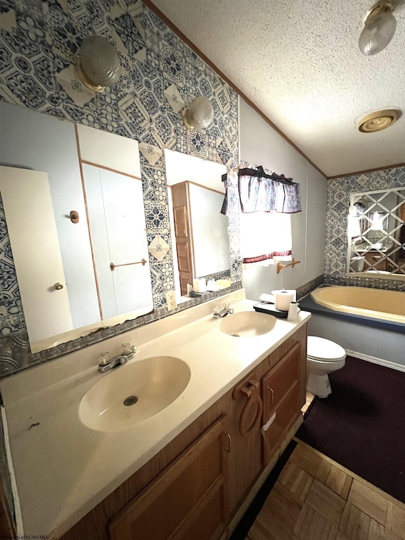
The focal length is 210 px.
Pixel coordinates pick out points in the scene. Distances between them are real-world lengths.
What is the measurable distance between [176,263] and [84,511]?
998 millimetres

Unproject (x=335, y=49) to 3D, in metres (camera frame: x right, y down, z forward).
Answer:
(0.76, -1.27, 1.19)

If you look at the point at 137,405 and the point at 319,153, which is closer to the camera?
the point at 137,405

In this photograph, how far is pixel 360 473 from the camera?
1.19 metres

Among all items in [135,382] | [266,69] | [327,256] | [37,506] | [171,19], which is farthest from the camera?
[327,256]

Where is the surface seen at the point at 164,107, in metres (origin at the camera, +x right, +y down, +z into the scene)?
(-0.21, -0.88, 1.14)

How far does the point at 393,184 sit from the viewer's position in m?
2.58

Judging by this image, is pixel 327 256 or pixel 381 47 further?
pixel 327 256

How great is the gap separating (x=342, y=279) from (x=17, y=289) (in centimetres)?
358

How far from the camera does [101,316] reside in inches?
38.3

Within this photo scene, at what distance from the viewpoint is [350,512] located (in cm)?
103

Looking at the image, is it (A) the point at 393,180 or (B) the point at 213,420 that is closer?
(B) the point at 213,420

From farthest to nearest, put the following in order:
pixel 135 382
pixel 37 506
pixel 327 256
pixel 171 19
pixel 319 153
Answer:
pixel 327 256
pixel 319 153
pixel 171 19
pixel 135 382
pixel 37 506

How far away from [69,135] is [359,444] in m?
2.35

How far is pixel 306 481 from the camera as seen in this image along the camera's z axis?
1.17 m

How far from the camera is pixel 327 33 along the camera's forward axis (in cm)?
112

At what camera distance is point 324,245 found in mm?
3150

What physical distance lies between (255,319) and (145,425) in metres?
1.02

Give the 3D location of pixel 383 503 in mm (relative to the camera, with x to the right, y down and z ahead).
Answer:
(918, 1183, 1055)

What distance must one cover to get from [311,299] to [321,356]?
1.15 metres

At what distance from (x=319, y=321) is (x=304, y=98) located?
209cm

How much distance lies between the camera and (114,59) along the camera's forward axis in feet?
2.76

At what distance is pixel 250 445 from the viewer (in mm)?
1001
